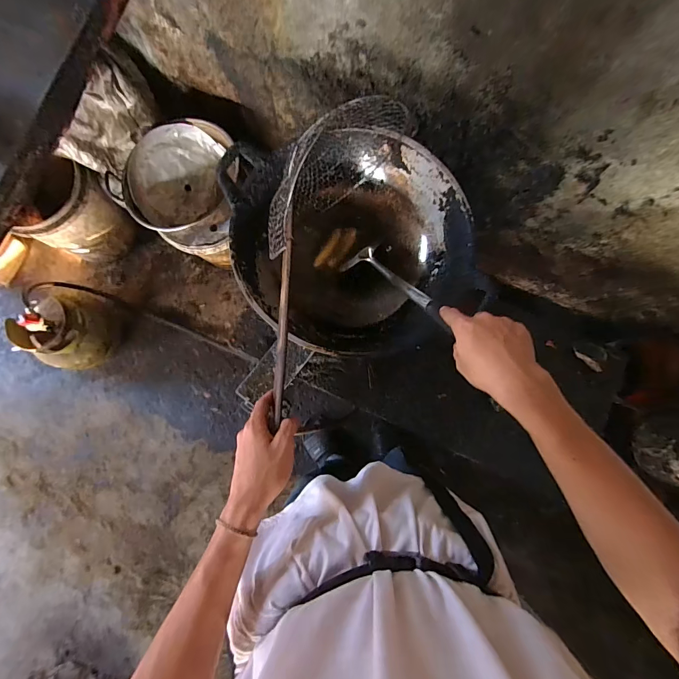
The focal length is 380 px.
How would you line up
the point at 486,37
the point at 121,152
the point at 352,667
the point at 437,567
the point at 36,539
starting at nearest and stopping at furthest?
the point at 352,667, the point at 437,567, the point at 486,37, the point at 121,152, the point at 36,539

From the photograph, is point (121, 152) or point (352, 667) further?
point (121, 152)

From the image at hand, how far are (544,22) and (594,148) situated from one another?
300 mm

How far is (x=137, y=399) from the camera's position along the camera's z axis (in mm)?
1538

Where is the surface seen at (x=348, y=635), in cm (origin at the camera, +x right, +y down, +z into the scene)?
(0.7, 21.7, 27.7)

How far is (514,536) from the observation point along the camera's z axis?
58.47 inches

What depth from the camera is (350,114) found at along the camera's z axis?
62.1 cm

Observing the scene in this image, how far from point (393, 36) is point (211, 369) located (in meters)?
1.239

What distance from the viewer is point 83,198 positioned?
1273 millimetres

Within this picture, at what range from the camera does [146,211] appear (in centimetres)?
113.1

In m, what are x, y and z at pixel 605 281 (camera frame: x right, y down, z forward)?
(0.942, -0.207, 1.339)

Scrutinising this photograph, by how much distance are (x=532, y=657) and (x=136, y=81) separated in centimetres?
147.7

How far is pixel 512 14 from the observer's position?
61.4 centimetres

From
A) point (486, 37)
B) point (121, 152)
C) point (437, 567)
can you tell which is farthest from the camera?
point (121, 152)

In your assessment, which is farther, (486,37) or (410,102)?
(410,102)

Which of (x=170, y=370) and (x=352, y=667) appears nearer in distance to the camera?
(x=352, y=667)

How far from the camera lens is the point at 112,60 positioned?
1034mm

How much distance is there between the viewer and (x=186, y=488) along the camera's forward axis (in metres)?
1.446

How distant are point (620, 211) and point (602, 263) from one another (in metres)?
0.338

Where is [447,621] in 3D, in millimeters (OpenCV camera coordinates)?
(79, 207, 278)

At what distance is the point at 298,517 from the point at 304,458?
1.030 meters

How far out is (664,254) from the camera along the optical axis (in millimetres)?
1081

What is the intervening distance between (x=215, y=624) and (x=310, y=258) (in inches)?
24.94
